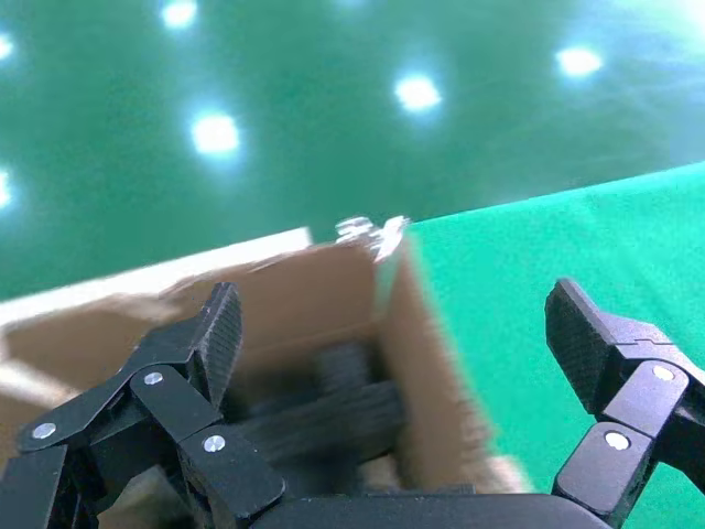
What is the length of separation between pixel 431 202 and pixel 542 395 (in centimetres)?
23.4

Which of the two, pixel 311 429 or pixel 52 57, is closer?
pixel 311 429

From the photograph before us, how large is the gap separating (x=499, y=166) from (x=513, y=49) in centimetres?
19.9

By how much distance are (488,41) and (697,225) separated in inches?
13.84

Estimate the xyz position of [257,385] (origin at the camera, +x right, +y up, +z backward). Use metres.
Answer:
(-0.086, -0.109, -0.435)

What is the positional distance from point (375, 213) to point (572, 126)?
0.284 meters

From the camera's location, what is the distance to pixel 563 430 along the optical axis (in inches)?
17.47

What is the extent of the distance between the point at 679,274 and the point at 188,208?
540 millimetres

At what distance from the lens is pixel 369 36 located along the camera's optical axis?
2.100 ft

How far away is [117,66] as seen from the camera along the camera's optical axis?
601 millimetres

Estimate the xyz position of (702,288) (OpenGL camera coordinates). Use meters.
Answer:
(0.380, -0.026, -0.508)

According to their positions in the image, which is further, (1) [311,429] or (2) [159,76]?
(2) [159,76]

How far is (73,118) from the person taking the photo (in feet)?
1.860

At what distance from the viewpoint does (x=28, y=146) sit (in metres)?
0.548

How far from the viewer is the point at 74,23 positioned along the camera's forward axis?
0.627 m

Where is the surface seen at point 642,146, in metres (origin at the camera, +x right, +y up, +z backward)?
(0.362, 0.148, -0.587)

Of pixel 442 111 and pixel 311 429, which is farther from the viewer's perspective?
pixel 442 111

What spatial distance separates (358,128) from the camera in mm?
578

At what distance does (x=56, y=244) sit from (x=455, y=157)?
447mm

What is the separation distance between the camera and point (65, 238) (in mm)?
505

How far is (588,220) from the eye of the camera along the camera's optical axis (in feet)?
1.760
